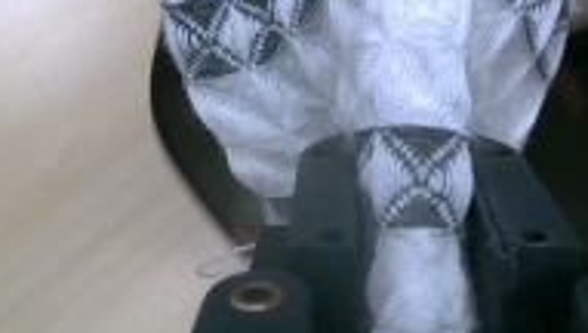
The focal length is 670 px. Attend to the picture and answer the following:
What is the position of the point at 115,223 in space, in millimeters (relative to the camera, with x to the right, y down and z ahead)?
(-81, 26, 314)

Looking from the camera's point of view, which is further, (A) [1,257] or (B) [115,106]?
(B) [115,106]

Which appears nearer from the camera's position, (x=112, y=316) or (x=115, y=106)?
(x=112, y=316)

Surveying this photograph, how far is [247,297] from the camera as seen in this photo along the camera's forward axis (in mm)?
71

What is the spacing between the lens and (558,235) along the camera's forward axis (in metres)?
0.071

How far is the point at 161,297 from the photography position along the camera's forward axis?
0.296m

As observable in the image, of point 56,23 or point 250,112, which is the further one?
point 56,23

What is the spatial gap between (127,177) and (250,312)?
10.64 inches

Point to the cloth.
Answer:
(367, 10)

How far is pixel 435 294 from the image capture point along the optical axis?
0.079 metres

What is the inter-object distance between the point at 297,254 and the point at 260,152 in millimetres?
30

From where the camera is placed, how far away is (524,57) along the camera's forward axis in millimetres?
95

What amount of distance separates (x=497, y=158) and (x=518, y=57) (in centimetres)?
1.8

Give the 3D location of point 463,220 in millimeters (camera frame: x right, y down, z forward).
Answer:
(21, 7, 82)

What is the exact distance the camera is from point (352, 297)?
0.244 feet

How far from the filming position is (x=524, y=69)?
96 mm

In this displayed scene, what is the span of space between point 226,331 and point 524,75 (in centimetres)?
5.9

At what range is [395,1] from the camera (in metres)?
0.086
